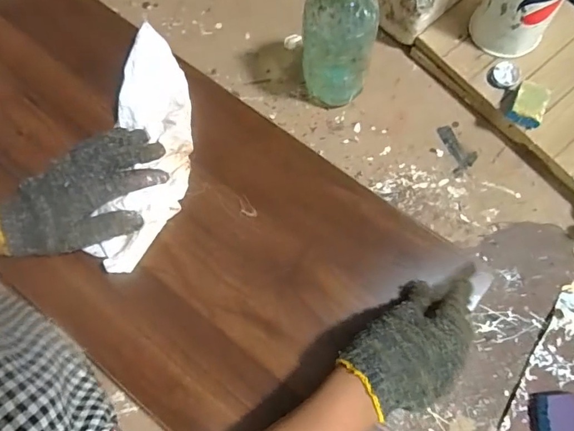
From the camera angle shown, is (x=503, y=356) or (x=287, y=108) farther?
(x=287, y=108)

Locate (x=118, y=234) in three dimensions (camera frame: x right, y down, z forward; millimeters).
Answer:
(-177, 20, 464)

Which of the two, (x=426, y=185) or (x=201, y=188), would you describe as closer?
(x=201, y=188)

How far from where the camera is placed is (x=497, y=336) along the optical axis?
49.4cm

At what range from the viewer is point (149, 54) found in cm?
49.8

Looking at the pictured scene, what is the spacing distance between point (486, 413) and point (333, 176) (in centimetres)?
30.3

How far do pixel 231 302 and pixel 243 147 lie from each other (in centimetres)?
17.4

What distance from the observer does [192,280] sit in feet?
1.532

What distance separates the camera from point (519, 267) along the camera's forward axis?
0.514 metres

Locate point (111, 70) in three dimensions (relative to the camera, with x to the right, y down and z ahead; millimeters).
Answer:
(-216, -178, 542)

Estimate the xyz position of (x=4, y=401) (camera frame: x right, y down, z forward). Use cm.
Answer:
(-15.4, 10.2, 24.1)

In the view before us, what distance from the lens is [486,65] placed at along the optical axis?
1.779ft

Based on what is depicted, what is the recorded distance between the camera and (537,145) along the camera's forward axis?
521mm

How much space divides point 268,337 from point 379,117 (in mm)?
309

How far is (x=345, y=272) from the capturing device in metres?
0.466

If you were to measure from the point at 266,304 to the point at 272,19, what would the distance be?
1.274 feet

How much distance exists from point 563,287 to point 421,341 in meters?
0.249

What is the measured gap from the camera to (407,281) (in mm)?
456

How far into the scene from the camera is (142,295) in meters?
0.466

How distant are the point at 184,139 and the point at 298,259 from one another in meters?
0.187

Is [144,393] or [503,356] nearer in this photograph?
[144,393]
